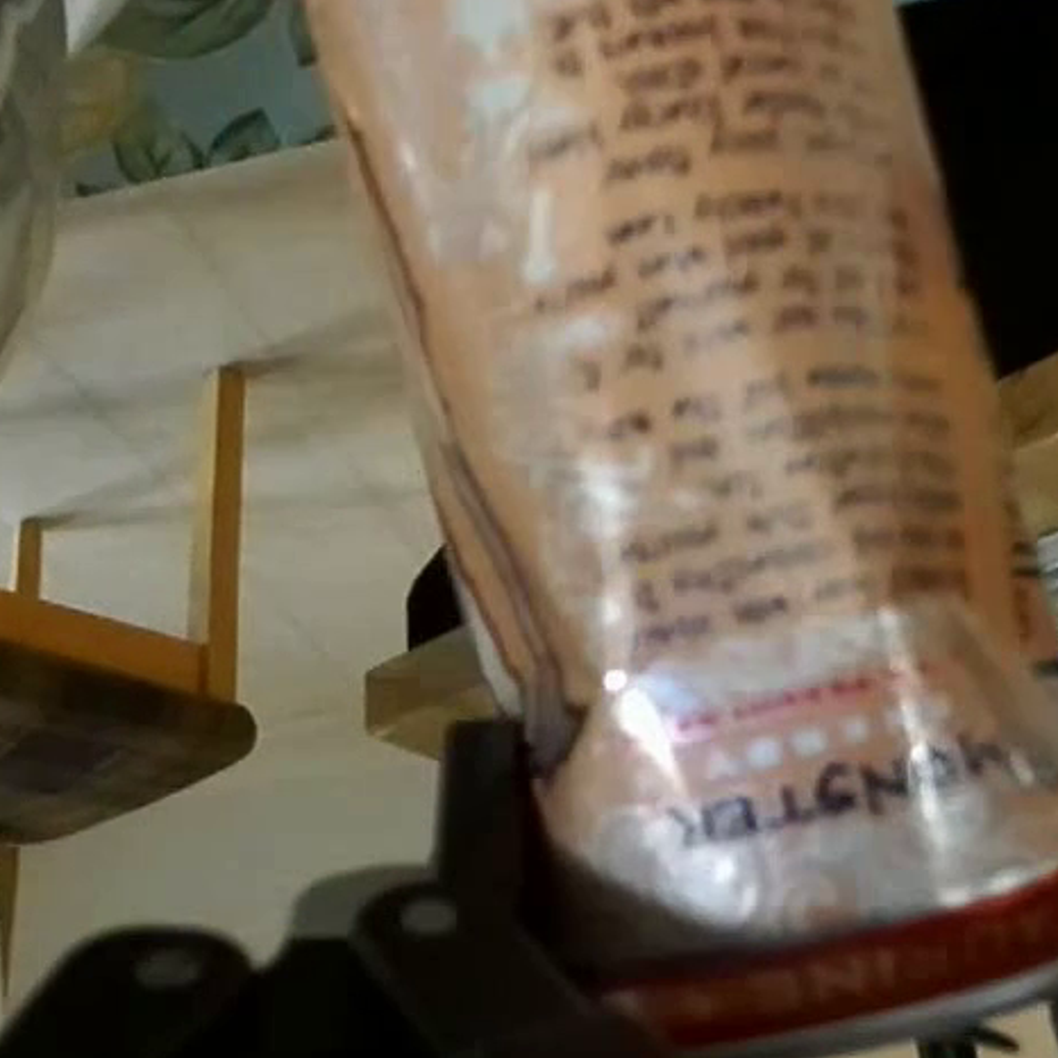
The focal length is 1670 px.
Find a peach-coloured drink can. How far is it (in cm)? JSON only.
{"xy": [609, 44], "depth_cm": 14.2}
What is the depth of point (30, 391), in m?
1.914
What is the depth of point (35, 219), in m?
0.326
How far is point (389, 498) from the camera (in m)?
2.160
